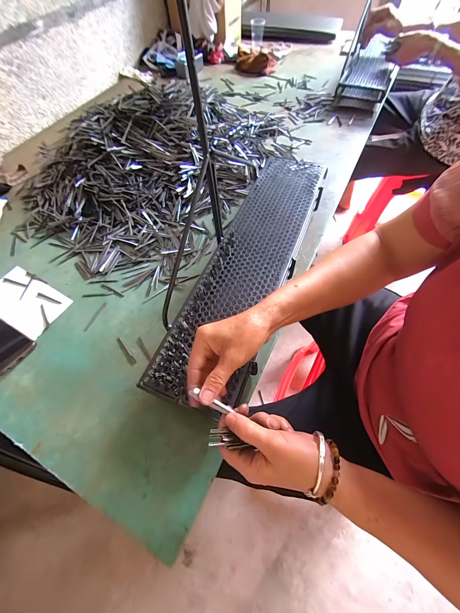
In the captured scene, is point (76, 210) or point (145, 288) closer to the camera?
point (145, 288)

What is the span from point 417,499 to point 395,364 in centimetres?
15.0

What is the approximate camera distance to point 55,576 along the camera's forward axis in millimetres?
754

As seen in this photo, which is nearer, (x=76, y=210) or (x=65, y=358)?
(x=65, y=358)

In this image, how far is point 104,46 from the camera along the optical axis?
1.032 meters

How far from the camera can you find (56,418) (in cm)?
40.0

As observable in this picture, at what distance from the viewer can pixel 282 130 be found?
0.812 meters

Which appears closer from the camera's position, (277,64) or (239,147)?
(239,147)

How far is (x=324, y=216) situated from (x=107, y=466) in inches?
26.22

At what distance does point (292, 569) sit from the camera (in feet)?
2.368

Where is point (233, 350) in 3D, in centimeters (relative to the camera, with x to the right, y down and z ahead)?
(0.4, 4.9, 26.9)

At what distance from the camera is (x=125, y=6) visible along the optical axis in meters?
1.036

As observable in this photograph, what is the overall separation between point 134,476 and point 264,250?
1.410 feet

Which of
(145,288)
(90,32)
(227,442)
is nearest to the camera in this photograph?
(227,442)

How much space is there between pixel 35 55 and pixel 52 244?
2.526ft

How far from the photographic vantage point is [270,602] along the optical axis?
70.7 cm

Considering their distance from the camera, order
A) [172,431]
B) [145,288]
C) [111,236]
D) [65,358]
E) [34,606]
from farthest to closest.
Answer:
[34,606] > [111,236] > [145,288] > [65,358] > [172,431]

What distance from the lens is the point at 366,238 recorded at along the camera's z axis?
34.5cm

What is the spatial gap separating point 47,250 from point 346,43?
1.573 metres

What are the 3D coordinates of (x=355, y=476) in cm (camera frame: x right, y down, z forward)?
(12.3, 16.8, 23.8)

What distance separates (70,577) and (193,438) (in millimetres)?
880

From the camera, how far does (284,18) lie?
4.269ft

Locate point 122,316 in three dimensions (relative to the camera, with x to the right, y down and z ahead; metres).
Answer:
(-0.220, 0.021, 0.492)
